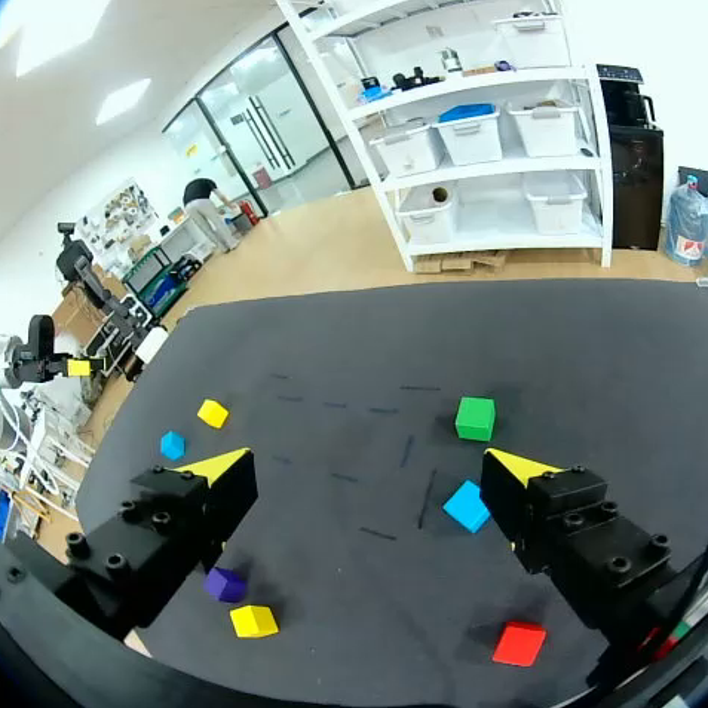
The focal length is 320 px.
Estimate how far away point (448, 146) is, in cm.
114.4
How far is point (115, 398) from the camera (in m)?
2.256
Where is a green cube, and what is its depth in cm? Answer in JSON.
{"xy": [475, 417], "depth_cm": 26.1}
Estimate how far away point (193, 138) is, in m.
2.889
